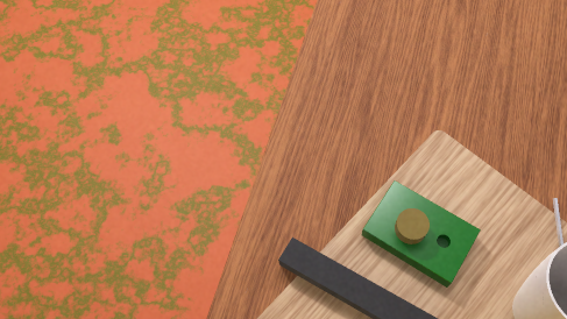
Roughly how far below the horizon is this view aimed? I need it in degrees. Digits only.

64

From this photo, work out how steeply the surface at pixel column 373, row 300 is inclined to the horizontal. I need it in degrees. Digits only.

0

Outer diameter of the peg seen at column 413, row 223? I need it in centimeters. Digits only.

2.9

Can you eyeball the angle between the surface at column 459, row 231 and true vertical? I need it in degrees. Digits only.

90

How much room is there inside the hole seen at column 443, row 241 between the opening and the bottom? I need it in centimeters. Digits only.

0.9

